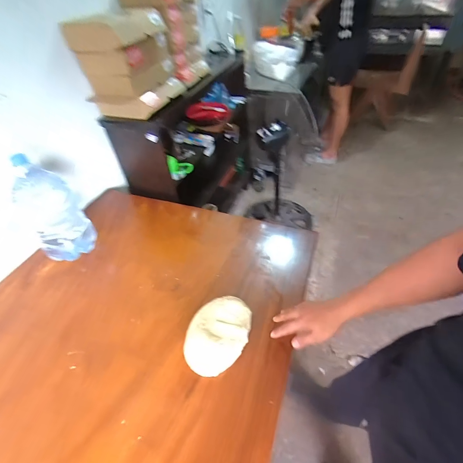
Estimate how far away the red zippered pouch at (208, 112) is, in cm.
165.5
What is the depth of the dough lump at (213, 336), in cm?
69.6
